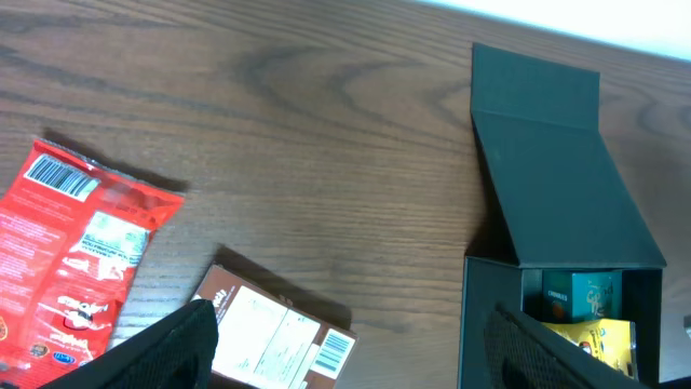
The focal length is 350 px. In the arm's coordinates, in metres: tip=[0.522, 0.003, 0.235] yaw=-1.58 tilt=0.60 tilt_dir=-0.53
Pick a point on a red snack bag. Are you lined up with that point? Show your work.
Red snack bag: at (82, 215)
Spot straight below the gripper: (261, 244)
Gap right in the picture: about -0.131 m
Gap up in the picture: about 0.026 m
Picture right, in the arm's axes = (cos(yaw), sin(yaw)) = (cos(-1.58), sin(-1.58)) = (-0.009, -1.000)
Picture up, in the arm's axes = (-sin(yaw), cos(yaw)) = (1.000, -0.009)
Move = gap right * picture right + gap up * picture up = -0.131 * (-0.009, -1.000) + 0.026 * (1.000, -0.009) = (0.027, 0.131) m
New position = tip + move = (0.522, 0.003) + (0.027, 0.131) = (0.549, 0.134) m
Length of the move = sqrt(0.027^2 + 0.131^2) = 0.134 m
Lined up (within 0.02 m)? 0.134 >= 0.02, so no
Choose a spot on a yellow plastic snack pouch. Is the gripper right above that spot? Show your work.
Yellow plastic snack pouch: at (603, 336)
Spot straight below the gripper: (261, 244)
Gap right in the picture: about 0.346 m
Gap up in the picture: about -0.097 m
Picture right, in the arm's axes = (cos(yaw), sin(yaw)) = (cos(-1.58), sin(-1.58)) = (-0.009, -1.000)
Picture up, in the arm's axes = (-sin(yaw), cos(yaw)) = (1.000, -0.009)
Move = gap right * picture right + gap up * picture up = 0.346 * (-0.009, -1.000) + (-0.097) * (1.000, -0.009) = (-0.100, -0.345) m
New position = tip + move = (0.522, 0.003) + (-0.100, -0.345) = (0.422, -0.342) m
Length of the move = sqrt((-0.100)^2 + (-0.345)^2) = 0.359 m
Lined up (within 0.02 m)? 0.359 >= 0.02, so no
